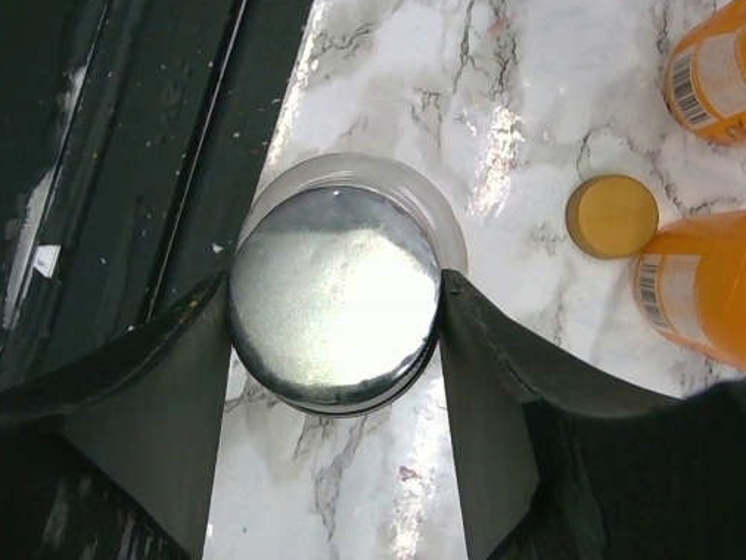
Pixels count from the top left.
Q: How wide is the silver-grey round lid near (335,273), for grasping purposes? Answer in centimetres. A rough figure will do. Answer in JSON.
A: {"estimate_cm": 5}
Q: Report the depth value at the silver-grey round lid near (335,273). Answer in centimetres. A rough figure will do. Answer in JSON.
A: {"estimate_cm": 13}
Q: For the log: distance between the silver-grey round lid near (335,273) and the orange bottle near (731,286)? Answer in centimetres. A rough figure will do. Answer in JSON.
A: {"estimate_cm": 15}
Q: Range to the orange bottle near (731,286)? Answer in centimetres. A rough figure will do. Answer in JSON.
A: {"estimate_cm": 20}
